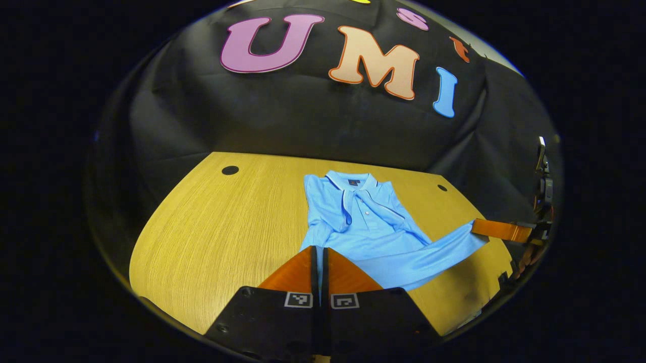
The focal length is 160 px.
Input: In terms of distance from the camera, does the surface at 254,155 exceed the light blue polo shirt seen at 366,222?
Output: Yes.
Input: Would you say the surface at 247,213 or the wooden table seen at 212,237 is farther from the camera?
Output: The surface at 247,213, by depth.
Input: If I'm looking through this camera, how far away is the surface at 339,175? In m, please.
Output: Maybe 0.484m.
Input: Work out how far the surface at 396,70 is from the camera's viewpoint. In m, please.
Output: About 0.365m from the camera.
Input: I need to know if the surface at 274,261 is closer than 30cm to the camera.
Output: Yes.
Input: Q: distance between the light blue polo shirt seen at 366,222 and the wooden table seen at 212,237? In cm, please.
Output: It comes to 31.6cm.
